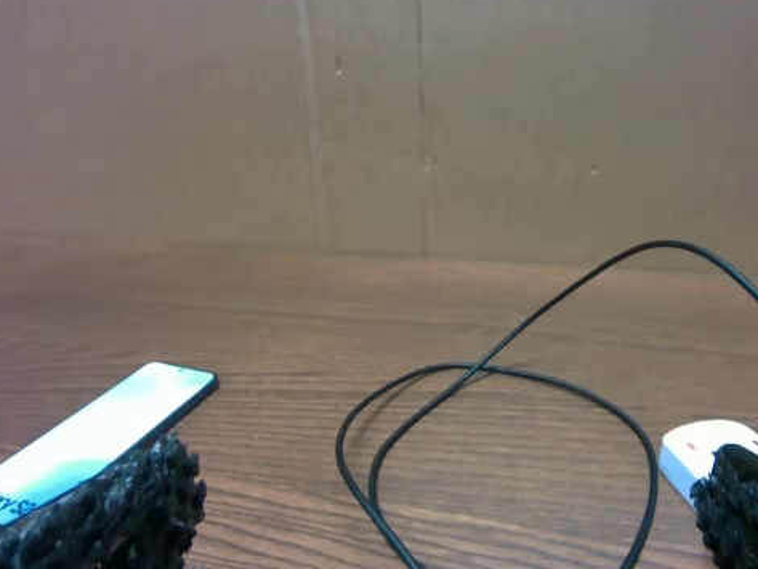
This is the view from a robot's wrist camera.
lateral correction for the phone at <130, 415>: Left.
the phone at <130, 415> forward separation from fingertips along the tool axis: 0.23m.
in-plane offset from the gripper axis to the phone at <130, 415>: Left: 0.24m and down: 0.18m.
